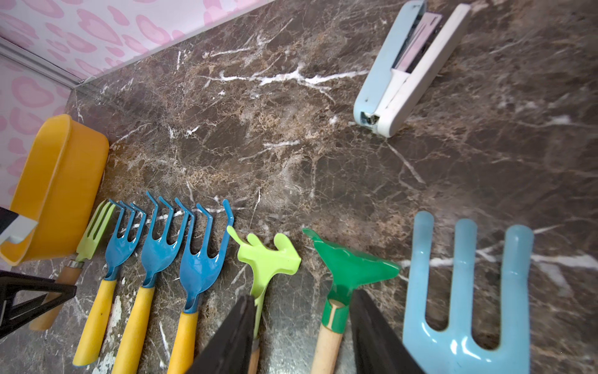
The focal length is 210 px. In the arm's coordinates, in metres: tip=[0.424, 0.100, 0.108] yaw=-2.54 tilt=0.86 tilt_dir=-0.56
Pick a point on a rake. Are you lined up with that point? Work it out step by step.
Rake: at (95, 230)
Spot straight below the gripper: (349, 287)
Error right in the picture ~ -0.413 m
Error up in the picture ~ 0.059 m
Picture right, in the arm's axes = (cos(yaw), sin(yaw)) = (cos(-2.54), sin(-2.54)) = (-0.824, -0.566)
Picture up, in the arm's axes = (-sin(yaw), cos(yaw)) = (0.566, -0.824)
Move = error right * picture right + error up * picture up = -0.413 * (-0.824, -0.566) + 0.059 * (0.566, -0.824) = (0.374, 0.185) m
New position = tip + move = (0.424, 0.100) + (0.374, 0.185) = (0.798, 0.285) m
Length of the move = sqrt(0.374**2 + 0.185**2) = 0.417 m
Lined up (within 0.02 m)? 0.417 >= 0.02, so no
